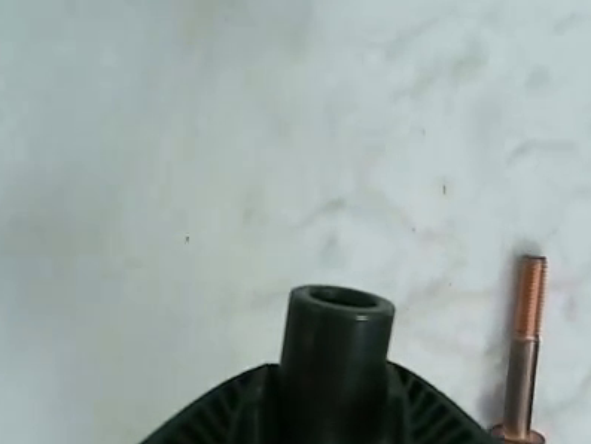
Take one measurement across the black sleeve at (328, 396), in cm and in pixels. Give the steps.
Actual size: about 2.2 cm
Opposite edges: (272, 387), (384, 406)
Size in pixels = sqrt((384 - 272)^2 + (406 - 387)^2) = 114 px
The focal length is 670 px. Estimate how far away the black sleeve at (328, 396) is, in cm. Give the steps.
Distance from the camera = focal length * actual size / size in pixels = 670 * 2.2 / 114 = 12.9 cm
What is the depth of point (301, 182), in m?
0.23
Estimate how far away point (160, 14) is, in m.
0.21
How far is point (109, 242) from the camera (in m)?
0.23
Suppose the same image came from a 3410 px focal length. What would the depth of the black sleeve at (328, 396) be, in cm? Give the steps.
Distance from the camera = focal length * actual size / size in pixels = 3410 * 2.2 / 114 = 65.8 cm
